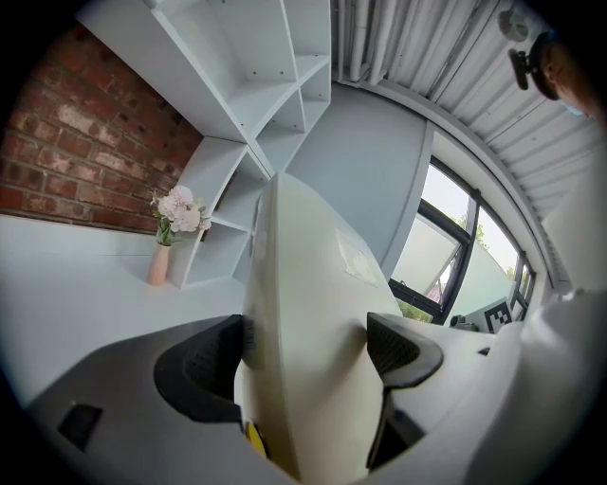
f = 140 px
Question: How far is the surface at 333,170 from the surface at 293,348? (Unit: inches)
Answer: 42.5 in

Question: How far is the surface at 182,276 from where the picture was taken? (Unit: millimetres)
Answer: 364 mm

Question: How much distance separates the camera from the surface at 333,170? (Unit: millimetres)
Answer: 950 mm

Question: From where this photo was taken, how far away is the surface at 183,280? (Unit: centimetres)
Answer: 36.4 cm

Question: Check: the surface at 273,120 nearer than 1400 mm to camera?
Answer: yep

